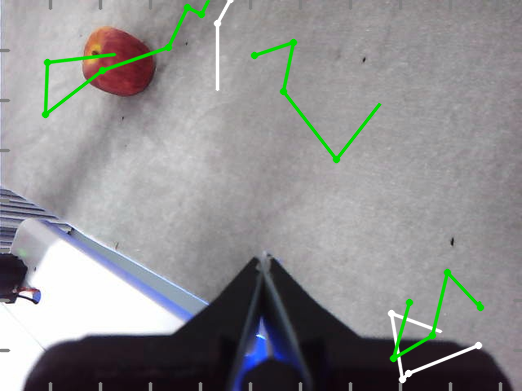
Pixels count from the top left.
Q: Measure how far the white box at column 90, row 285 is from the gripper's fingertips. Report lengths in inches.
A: My estimate: 15.2 in.
